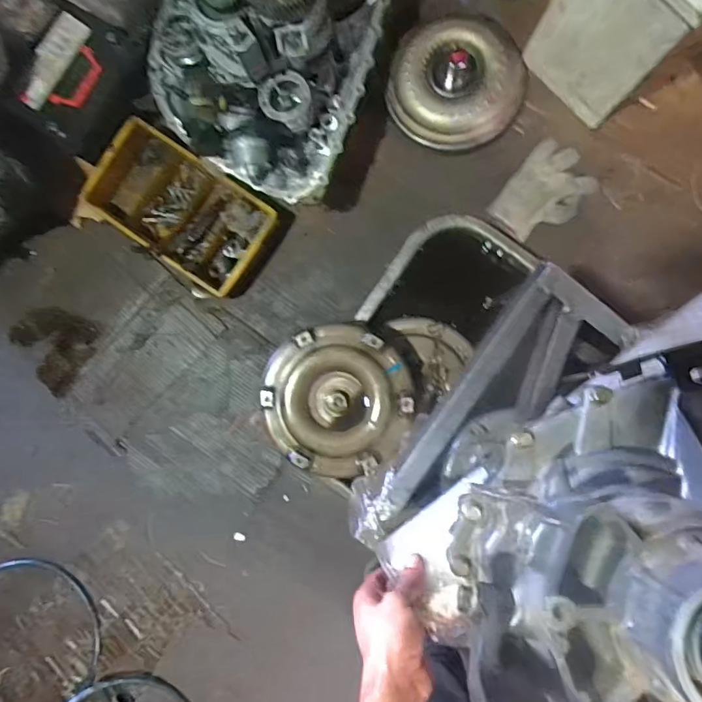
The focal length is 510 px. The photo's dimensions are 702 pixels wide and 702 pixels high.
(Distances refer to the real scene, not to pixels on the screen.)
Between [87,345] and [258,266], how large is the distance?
44.0 centimetres

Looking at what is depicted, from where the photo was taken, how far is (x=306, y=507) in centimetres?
104.1

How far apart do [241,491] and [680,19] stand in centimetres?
109.5

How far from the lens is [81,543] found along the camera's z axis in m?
1.112

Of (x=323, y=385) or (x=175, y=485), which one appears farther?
(x=175, y=485)

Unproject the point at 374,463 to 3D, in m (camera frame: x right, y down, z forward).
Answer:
(0.039, 0.184, 0.831)

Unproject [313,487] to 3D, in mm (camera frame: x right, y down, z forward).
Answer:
(-76, 277, 1030)

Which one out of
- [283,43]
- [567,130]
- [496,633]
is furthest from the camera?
[567,130]

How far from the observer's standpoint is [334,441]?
0.840 m

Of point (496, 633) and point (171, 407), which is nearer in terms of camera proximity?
point (496, 633)

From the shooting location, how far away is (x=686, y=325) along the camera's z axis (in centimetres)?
57.4

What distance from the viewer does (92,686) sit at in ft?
3.625

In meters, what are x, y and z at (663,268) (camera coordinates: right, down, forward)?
(0.590, -0.156, 0.962)

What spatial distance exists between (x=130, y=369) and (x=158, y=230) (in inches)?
12.20

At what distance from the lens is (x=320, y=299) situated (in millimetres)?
1049

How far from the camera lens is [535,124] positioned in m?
1.021

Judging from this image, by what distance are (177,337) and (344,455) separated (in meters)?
0.489

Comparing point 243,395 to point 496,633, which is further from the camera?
point 243,395

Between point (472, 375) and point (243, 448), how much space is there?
614 mm

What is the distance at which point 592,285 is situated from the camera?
998 mm

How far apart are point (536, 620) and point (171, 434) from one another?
0.922 m

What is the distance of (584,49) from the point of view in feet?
2.907

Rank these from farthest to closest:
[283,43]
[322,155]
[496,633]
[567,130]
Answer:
[567,130]
[322,155]
[283,43]
[496,633]
